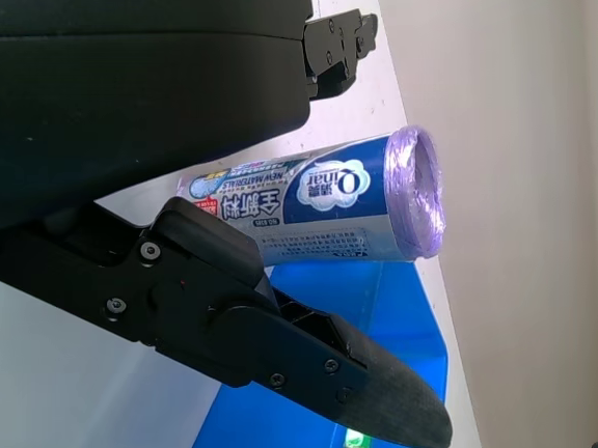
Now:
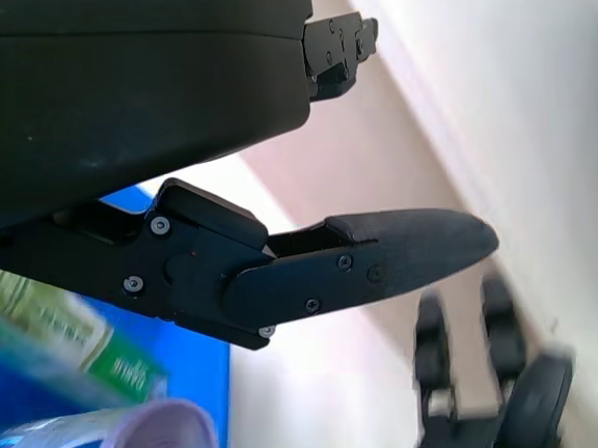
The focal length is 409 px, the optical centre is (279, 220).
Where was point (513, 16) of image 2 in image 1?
out of view
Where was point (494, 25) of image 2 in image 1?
out of view
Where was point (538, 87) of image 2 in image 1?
out of view
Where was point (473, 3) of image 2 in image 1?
out of view
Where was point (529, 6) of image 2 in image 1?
out of view
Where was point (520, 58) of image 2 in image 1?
out of view
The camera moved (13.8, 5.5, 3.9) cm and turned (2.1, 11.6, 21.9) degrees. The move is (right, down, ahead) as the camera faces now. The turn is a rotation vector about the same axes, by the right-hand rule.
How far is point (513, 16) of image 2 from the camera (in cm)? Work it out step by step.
Match in image 1: out of view, so can't triangulate
Depth ≈ 61.1 cm
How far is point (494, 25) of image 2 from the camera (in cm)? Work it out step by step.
Match in image 1: out of view, so can't triangulate
Depth ≈ 61.6 cm
